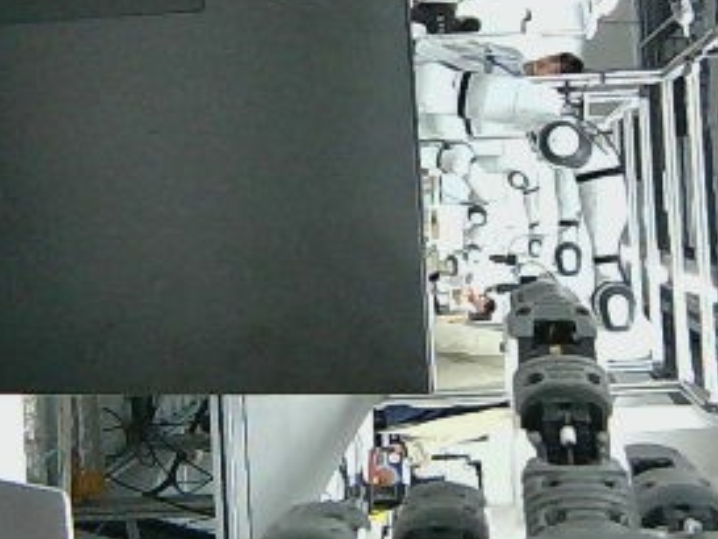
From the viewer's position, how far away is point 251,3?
62.6 cm

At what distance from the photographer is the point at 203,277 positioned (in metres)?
0.67

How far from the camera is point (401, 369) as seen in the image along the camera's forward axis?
2.214 ft

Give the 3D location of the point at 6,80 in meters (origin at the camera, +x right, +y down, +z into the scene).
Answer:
(-0.190, -0.103, 0.669)

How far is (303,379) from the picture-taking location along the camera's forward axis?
681 millimetres

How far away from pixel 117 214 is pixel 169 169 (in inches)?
1.57

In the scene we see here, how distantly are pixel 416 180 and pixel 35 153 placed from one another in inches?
8.23

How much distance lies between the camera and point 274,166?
0.65 meters

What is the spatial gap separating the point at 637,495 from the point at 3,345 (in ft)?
1.89

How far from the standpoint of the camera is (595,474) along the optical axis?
0.686ft

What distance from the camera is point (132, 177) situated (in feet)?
2.18

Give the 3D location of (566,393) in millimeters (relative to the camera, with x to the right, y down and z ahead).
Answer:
(39, 23, 227)

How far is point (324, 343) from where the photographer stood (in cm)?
67.1

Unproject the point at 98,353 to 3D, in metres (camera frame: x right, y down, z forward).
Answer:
(-0.145, 0.047, 0.697)

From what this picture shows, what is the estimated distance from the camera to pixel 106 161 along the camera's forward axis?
0.67 meters
